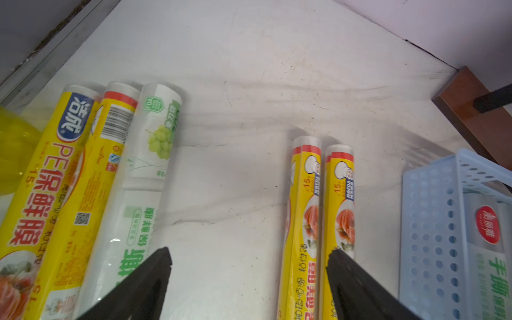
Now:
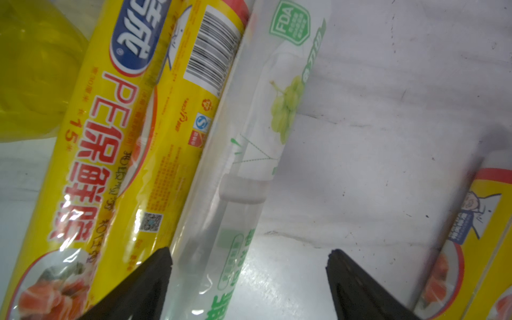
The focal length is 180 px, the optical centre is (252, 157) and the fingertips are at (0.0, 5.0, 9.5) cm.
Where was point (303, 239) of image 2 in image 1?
[200, 221]
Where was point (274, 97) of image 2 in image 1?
[148, 136]
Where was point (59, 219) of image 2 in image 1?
[17, 229]
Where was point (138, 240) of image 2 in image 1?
[73, 231]
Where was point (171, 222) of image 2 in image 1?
[97, 218]
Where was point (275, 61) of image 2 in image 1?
[146, 120]
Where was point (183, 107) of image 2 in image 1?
[100, 151]
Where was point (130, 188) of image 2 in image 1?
[68, 201]
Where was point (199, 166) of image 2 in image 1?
[113, 181]
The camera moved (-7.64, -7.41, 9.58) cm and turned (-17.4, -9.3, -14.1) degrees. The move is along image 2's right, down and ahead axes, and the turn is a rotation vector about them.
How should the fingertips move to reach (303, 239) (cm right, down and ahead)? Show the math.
Match in image 1: (200, 221)
Lens distortion: small
Corrected for the turn = (200, 221) rotated by (17.4, 9.3, 14.1) degrees = (226, 153)
Shift in y = 153 - 239 = -86 px
Pixels from centre = 153 - 157 = -4 px
Depth = (focal length · move down - pixels from centre · move ahead) / shift = (180 · (-7.41) - (-4) · 9.58) / (-86) = (-1333.8 - (-38.32)) / (-86) = -1295.48 / (-86) = 15.1 cm
Right of the camera ≈ 4.2 cm
Down from the camera ≈ 6.4 cm
From the fingertips = (right, down, depth) - fingertips = (4.2, 6.4, 15.1) - (0.0, 5.0, 9.5) = (4.2, 1.4, 5.6) cm
Would closing now pinch that exact spot? no
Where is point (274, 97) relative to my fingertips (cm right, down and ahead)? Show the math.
Match in image 1: (148, 136)
Lens distortion: small
Corrected for the turn = (148, 136) rotated by (17.4, 9.3, 14.1) degrees = (190, 58)
Shift in x = 190 - 274 = -84 px
Pixels from centre = 190 - 252 = -62 px
Depth = (focal length · move right - pixels from centre · move ahead) / shift = (180 · (-7.64) - (-62) · 9.58) / (-84) = (-1375.2 - (-593.96)) / (-84) = -781.24 / (-84) = 9.3 cm
Right of the camera = (x - centre x) · depth / focal length = (274 - 252) · 9.3 / 180 = 1.1 cm
Down from the camera = (y - centre y) · depth / focal length = (97 - 157) · 9.3 / 180 = -3.1 cm
From the fingertips = (right, down, depth) - fingertips = (1.1, -3.1, 9.3) - (0.0, 5.0, 9.5) = (1.1, -8.1, -0.2) cm
Would closing now pinch that exact spot? no
